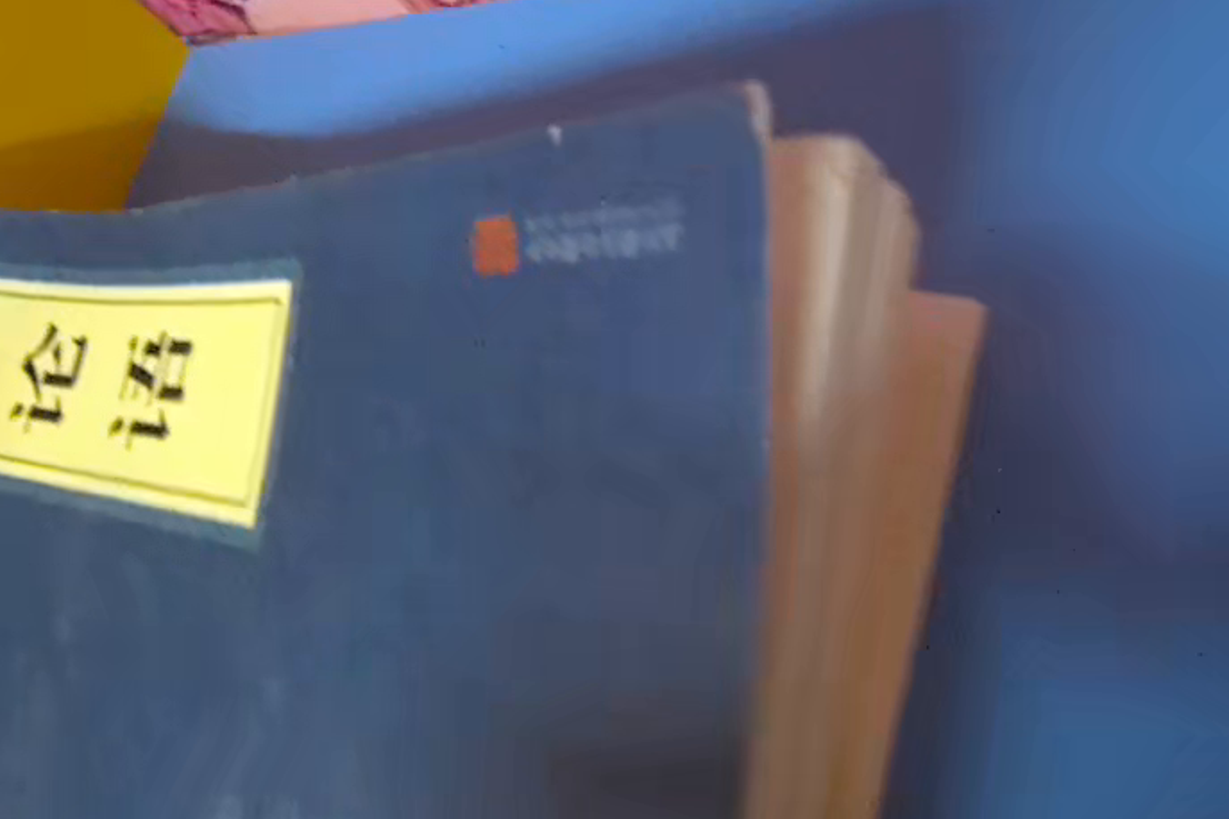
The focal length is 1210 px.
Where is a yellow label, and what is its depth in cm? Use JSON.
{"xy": [93, 387], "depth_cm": 17.4}
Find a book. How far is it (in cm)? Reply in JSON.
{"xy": [392, 506], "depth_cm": 13.4}
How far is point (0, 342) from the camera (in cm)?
19.1
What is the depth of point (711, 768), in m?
0.104
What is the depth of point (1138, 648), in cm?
11.3
